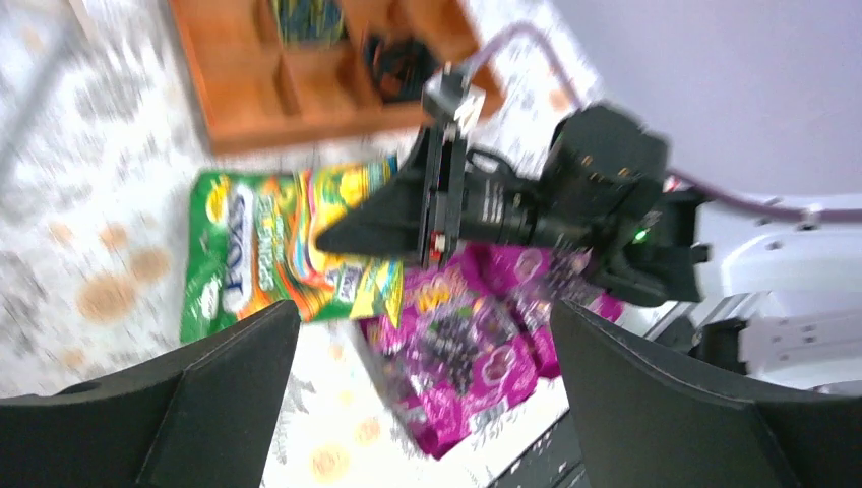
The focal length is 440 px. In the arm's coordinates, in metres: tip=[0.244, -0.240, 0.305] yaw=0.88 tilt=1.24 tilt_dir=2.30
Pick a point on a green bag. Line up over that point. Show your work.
Green bag: at (274, 254)
Spot straight below the gripper: (305, 365)
Gap right in the image ~ -0.043 m
Gap up in the image ~ 0.068 m
Image right, in the arm's axes = (cos(yaw), sin(yaw)) = (cos(0.88), sin(0.88)) = (0.637, 0.771)
Image up, in the arm's axes = (-sin(yaw), cos(yaw)) = (-0.771, 0.637)
Move = gap right * image right + gap up * image up = -0.043 * (0.637, 0.771) + 0.068 * (-0.771, 0.637) = (-0.080, 0.010) m
Target = tip + move = (0.244, -0.240) + (-0.080, 0.010) = (0.164, -0.230) m
Length of the move = sqrt((-0.080)**2 + 0.010**2) = 0.081 m
Lined up before moving (within 0.02 m)? 0.081 >= 0.02, so no
